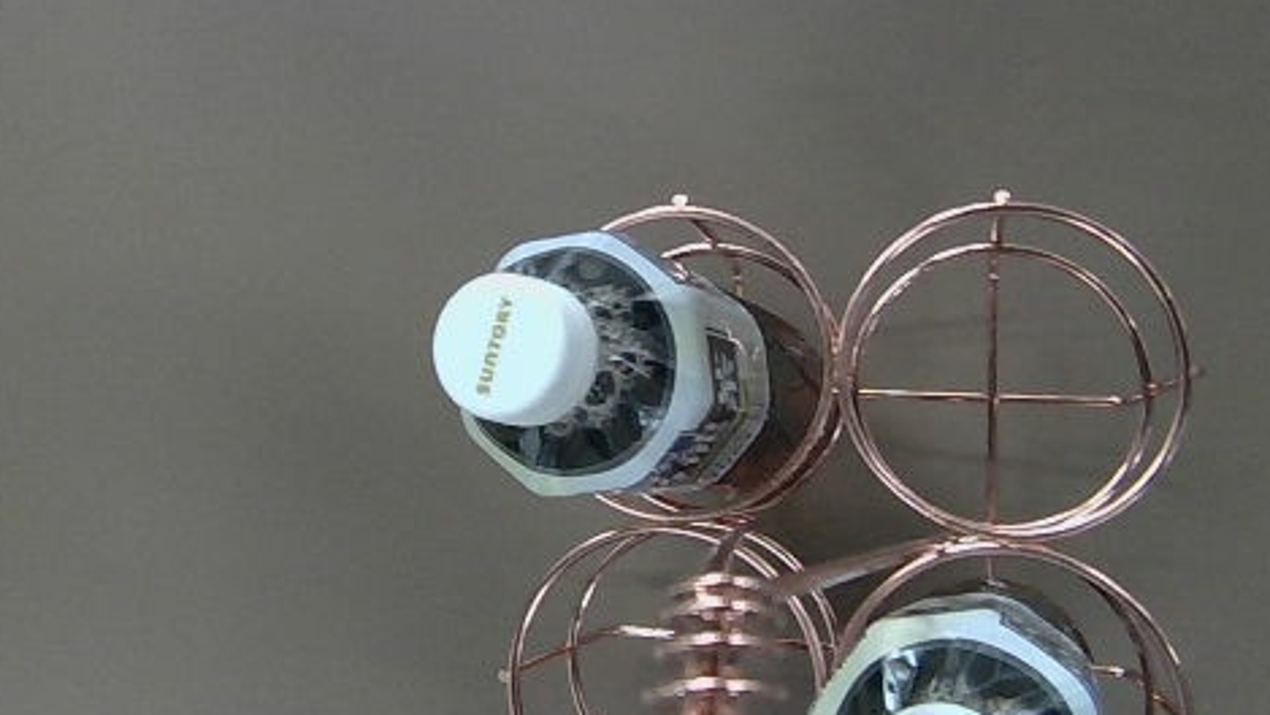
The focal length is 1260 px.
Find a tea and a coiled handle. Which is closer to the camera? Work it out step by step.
Tea: pixel (534, 339), depth ≈ 28.5 cm
Coiled handle: pixel (710, 710), depth ≈ 33.4 cm
Compare the depths: 28.5 < 33.4
Closer: tea
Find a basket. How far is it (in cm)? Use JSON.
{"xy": [1016, 396], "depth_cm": 45.5}
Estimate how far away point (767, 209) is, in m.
0.47
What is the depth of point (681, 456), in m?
0.33
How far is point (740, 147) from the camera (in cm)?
47.5
